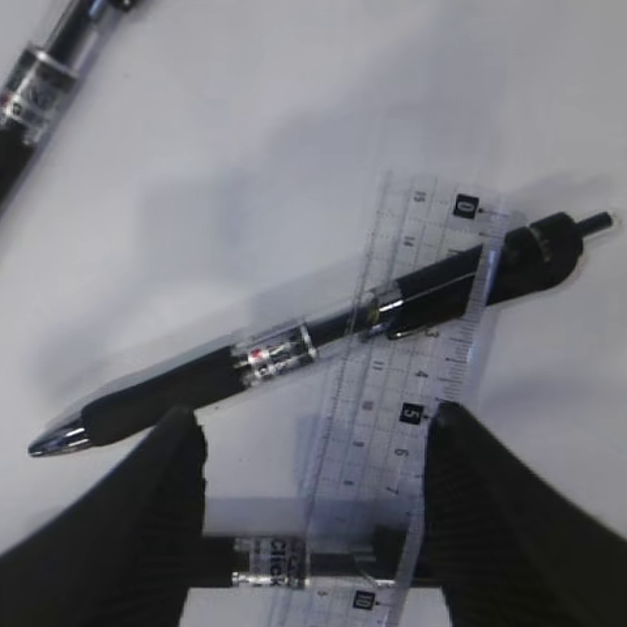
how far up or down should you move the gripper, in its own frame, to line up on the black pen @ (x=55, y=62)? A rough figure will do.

up by 60 mm

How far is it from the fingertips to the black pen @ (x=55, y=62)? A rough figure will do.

about 93 mm

